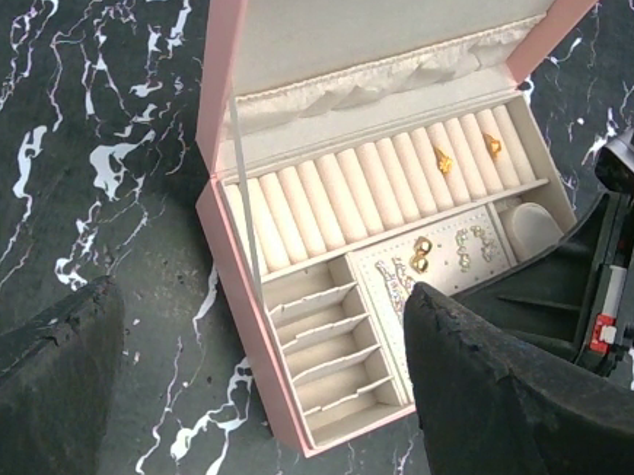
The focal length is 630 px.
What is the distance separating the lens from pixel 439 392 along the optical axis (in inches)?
4.76

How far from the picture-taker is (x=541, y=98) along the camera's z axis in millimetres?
549

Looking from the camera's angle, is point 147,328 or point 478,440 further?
point 147,328

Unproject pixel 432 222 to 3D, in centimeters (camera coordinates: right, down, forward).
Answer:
(7.3, -1.0, 40.9)

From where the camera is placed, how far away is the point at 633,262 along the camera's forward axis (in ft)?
1.11

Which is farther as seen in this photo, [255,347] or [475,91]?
[475,91]

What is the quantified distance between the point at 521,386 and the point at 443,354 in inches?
1.28

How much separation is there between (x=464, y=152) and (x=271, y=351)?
7.48 inches

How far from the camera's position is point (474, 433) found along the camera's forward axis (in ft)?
0.34

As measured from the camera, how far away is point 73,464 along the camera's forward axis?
4.38 inches

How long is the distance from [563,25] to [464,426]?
13.84 inches

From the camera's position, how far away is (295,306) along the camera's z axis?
0.38m

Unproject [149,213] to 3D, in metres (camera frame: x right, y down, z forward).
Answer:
(-0.117, -0.017, 0.432)

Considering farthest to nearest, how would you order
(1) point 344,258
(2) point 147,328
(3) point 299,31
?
(2) point 147,328
(1) point 344,258
(3) point 299,31

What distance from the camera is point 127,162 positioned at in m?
0.43

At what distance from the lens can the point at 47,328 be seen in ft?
0.35

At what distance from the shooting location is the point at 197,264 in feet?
1.43

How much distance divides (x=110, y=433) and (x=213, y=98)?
0.23m

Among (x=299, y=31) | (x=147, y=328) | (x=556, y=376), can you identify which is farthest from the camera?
(x=147, y=328)

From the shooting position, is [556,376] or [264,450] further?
[264,450]

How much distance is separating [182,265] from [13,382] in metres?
0.35

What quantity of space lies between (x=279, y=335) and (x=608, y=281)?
0.621 ft

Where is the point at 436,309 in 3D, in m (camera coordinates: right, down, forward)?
(0.023, 0.014, 0.125)
